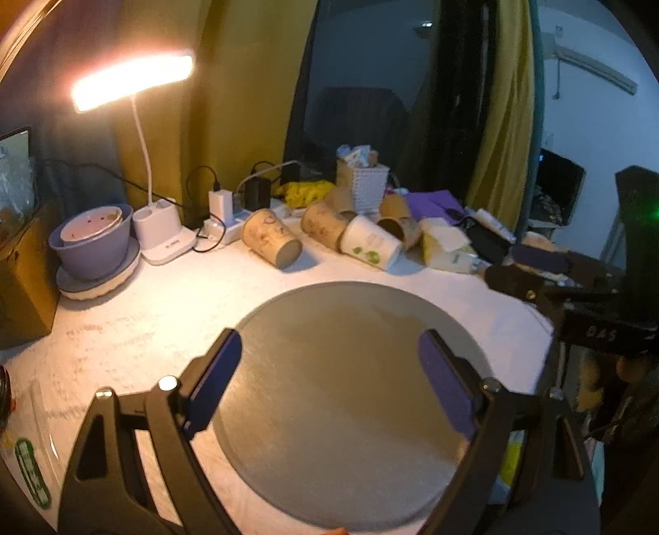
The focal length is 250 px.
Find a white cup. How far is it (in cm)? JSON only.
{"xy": [367, 242], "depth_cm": 39.0}
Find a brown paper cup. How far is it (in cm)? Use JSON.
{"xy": [266, 235], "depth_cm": 36.7}
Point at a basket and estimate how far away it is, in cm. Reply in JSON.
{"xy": [367, 182], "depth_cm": 55.8}
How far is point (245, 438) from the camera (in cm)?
16.9
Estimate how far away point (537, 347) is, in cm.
27.7
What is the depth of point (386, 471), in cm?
15.4
